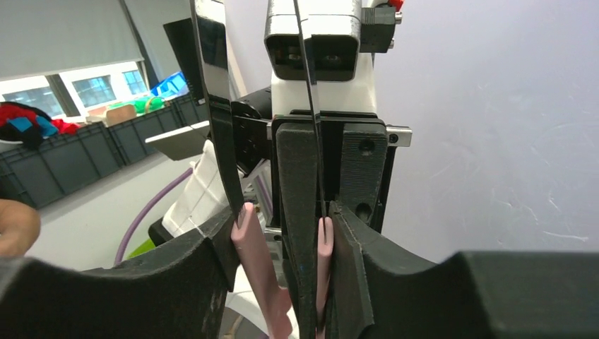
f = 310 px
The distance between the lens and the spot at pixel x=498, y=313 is 3 centimetres.
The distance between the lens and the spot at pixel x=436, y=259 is 64 centimetres.
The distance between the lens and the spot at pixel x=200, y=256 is 9 centimetres.
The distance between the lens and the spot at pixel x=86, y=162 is 189 centimetres.
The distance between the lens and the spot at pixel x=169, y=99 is 256 centimetres.
